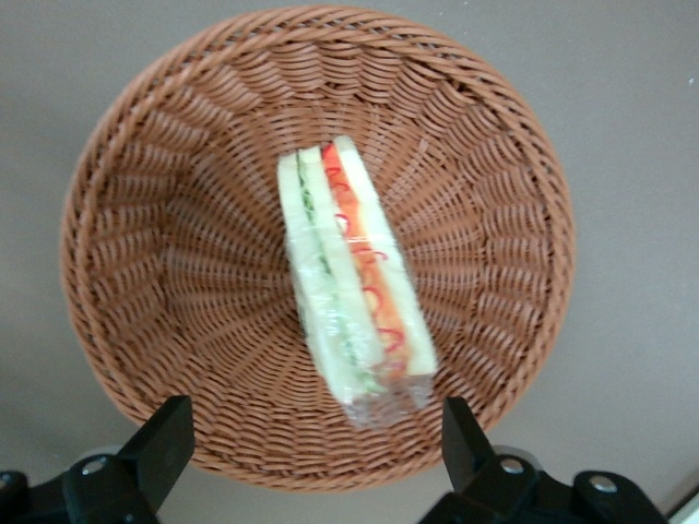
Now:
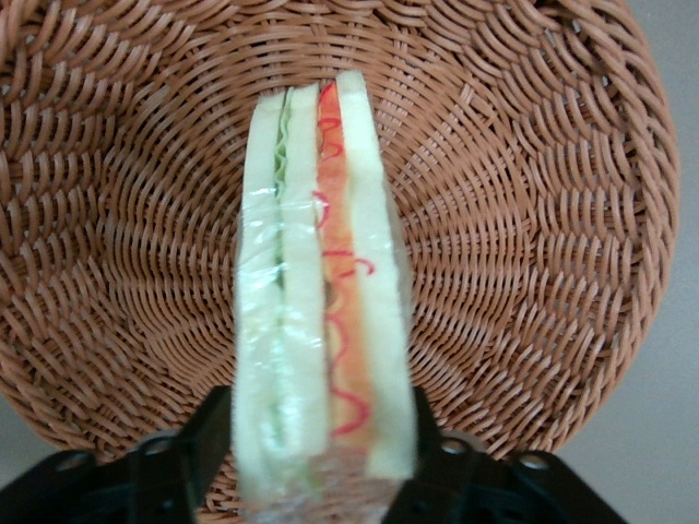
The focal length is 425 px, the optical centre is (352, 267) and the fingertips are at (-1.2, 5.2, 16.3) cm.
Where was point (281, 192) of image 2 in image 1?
[313, 217]
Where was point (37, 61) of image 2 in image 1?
[137, 146]
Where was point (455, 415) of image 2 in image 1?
[439, 386]
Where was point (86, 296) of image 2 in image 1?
[153, 309]
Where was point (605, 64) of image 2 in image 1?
[506, 124]
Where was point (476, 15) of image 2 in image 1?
[422, 96]
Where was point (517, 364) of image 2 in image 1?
[481, 340]
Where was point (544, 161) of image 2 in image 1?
[482, 187]
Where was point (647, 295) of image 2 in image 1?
[561, 275]
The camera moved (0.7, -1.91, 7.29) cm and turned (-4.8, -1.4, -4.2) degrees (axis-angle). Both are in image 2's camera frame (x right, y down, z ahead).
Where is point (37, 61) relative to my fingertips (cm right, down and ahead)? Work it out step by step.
Match in image 1: (137, 146)
Lens distortion: small
Without the rotation = (137, 146) rotated by (4.8, 1.4, 4.2) degrees = (155, 93)
Shift in x = 155 - 37 = 118 px
Pixels from centre = 155 - 352 = -197 px
Depth = (focal length * move right - pixels from centre * move ahead) / shift = (425 * 0.7 - (-197) * 7.29) / 118 = (297.5 - (-1436.13)) / 118 = 1733.63 / 118 = 14.7 cm
Right of the camera = (x - centre x) * depth / focal length = (37 - 352) * 14.7 / 425 = -10.9 cm
Down from the camera = (y - centre y) * depth / focal length = (61 - 267) * 14.7 / 425 = -7.1 cm
Offset = (right, down, depth) - fingertips = (-10.9, -7.1, 14.7) - (-1.2, 5.2, 16.3) = (-9.7, -12.3, -1.6) cm
If I closed now, would that point be between the fingertips? no
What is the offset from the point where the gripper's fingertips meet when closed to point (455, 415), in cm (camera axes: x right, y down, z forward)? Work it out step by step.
Match in image 1: (439, 386)
Lens distortion: small
Without the rotation = (439, 386) rotated by (4.8, 1.4, 4.2) degrees = (440, 355)
Shift in y = 355 - 415 = -60 px
Pixels from centre = 355 - 267 = 88 px
Depth = (focal length * move down - pixels from centre * move ahead) / shift = (425 * (-1.91) - 88 * 7.29) / (-60) = (-811.75 - 641.52) / (-60) = -1453.27 / (-60) = 24.2 cm
Right of the camera = (x - centre x) * depth / focal length = (455 - 352) * 24.2 / 425 = 5.9 cm
Down from the camera = (y - centre y) * depth / focal length = (415 - 267) * 24.2 / 425 = 8.4 cm
Offset = (right, down, depth) - fingertips = (5.9, 8.4, 24.2) - (-1.2, 5.2, 16.3) = (7.1, 3.2, 7.9) cm
If I closed now, would that point be between the fingertips? no
